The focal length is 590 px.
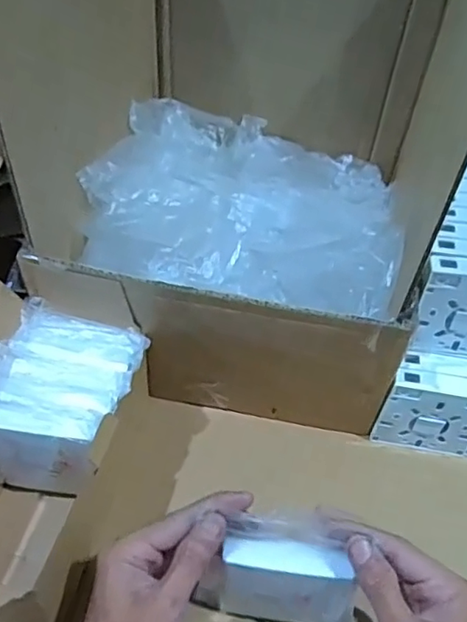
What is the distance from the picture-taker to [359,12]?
56.9 cm

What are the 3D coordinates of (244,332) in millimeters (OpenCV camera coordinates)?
(9, 19, 476)

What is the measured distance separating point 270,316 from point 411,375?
131mm

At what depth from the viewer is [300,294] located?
47.4 centimetres

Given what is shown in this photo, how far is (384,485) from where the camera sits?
557mm

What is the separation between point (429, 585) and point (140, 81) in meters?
0.524

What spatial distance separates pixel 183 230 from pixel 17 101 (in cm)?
16.0

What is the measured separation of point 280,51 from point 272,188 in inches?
5.68

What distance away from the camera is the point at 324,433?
57.9cm

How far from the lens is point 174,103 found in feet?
2.081

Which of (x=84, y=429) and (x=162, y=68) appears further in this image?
(x=162, y=68)

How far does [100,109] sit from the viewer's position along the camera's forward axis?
54.1cm

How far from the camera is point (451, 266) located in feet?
1.462

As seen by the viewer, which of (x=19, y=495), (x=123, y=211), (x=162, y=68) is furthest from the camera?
(x=162, y=68)

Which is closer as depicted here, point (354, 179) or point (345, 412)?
point (345, 412)

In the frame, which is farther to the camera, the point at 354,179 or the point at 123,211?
the point at 354,179

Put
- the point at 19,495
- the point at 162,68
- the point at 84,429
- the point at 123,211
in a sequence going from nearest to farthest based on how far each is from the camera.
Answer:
the point at 84,429 < the point at 19,495 < the point at 123,211 < the point at 162,68

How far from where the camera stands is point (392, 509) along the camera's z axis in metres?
0.550

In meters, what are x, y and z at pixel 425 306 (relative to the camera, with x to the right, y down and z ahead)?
(0.152, -0.002, 0.462)

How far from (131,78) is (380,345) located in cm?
35.7

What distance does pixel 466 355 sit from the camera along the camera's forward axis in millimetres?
496

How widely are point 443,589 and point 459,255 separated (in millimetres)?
245

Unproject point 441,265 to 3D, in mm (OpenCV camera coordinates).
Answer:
(158, -33, 446)
